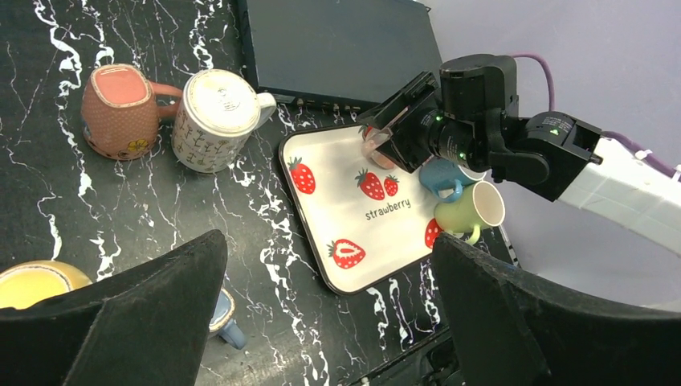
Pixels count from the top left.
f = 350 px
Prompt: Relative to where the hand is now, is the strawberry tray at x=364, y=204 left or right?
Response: right

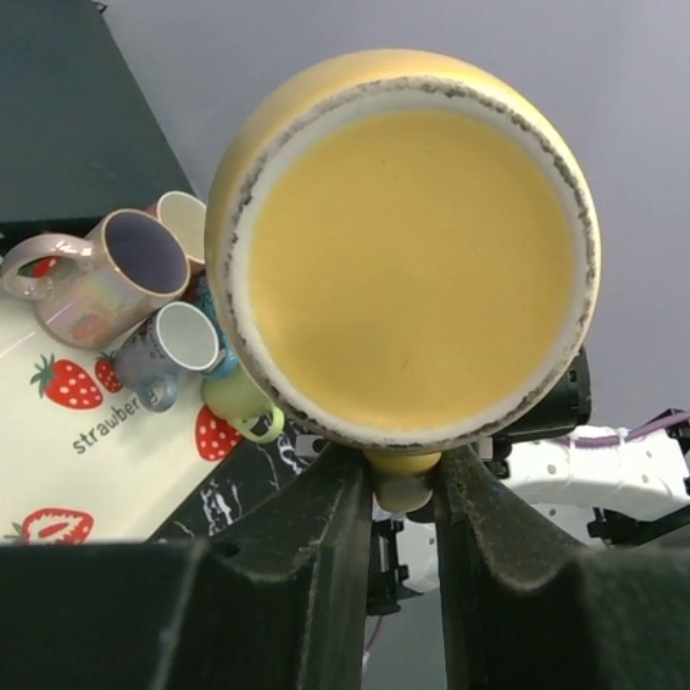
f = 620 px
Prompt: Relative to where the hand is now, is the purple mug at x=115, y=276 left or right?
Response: left

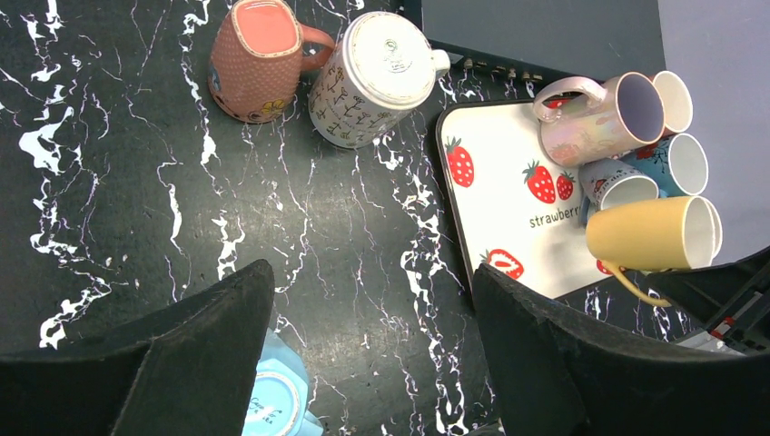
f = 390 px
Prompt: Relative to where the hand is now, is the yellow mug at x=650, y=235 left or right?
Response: right

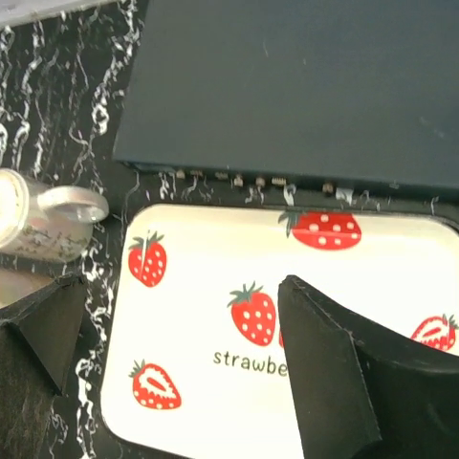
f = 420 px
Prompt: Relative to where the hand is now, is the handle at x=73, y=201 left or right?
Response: left

